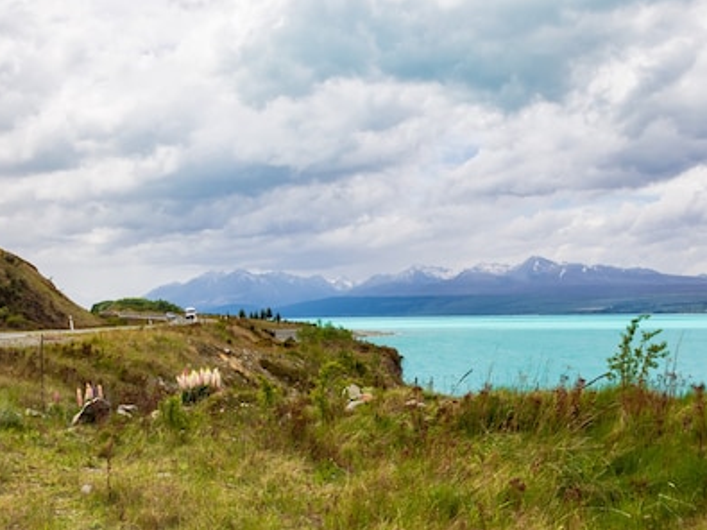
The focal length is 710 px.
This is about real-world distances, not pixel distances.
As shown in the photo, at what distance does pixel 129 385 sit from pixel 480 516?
48.3ft

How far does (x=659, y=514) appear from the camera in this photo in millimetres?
7150

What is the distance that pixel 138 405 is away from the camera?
14.4 m

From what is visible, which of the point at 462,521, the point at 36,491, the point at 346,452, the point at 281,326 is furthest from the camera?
the point at 281,326

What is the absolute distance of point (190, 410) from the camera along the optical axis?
12.8 meters

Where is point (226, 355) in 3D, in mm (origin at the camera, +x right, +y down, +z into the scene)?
(-5459, 3915, 30753)

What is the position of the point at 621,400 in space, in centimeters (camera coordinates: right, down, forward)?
(368, 186, 965)

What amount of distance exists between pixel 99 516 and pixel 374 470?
125 inches

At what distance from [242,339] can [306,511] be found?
110 feet

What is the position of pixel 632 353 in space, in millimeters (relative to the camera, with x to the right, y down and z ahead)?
(4360, 1389, 11001)

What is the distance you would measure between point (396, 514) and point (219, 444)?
4.22m

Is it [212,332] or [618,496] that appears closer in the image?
[618,496]

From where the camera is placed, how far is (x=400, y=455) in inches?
360

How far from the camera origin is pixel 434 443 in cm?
945

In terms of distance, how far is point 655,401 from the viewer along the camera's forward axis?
30.8 ft

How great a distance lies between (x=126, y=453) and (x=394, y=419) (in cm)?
391

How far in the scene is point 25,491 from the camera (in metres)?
8.23

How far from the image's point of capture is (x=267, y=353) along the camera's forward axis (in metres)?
38.5

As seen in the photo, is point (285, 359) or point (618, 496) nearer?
point (618, 496)

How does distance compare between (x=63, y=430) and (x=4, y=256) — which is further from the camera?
(x=4, y=256)

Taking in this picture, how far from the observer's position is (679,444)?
8.35m

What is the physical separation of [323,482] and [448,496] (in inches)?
72.2

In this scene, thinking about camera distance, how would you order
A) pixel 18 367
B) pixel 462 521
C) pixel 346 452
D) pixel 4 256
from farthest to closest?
pixel 4 256
pixel 18 367
pixel 346 452
pixel 462 521
